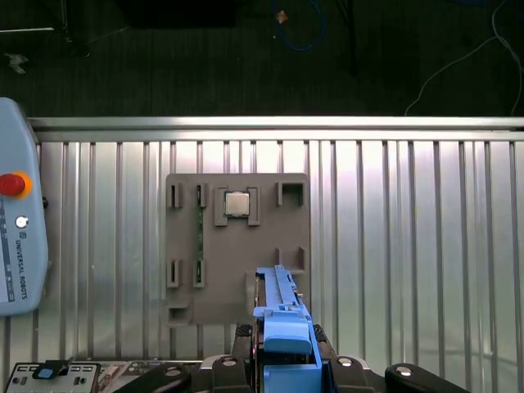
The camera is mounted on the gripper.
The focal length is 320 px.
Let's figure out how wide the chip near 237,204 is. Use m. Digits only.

0.035

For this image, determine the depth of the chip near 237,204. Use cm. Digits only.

45.7

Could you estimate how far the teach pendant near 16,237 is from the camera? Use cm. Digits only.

43.0

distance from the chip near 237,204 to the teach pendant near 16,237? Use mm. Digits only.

300

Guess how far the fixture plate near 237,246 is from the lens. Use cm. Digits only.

46.6

